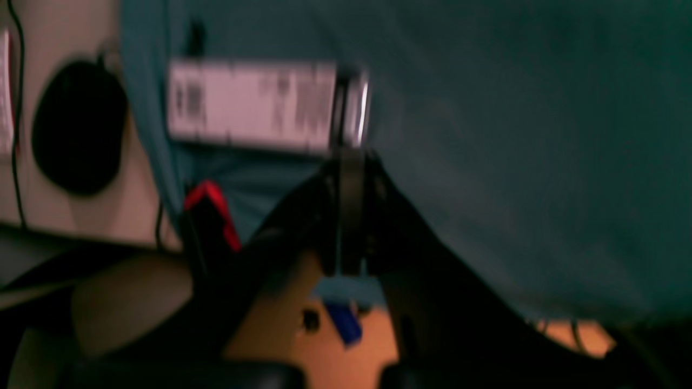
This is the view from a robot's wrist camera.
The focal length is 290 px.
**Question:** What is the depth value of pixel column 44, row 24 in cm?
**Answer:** 23.7 cm

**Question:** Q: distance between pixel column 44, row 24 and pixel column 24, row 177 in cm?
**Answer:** 14.2 cm

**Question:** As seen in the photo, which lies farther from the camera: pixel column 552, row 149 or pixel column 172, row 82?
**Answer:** Pixel column 172, row 82

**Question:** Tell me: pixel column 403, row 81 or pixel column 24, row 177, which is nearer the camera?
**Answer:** Pixel column 403, row 81

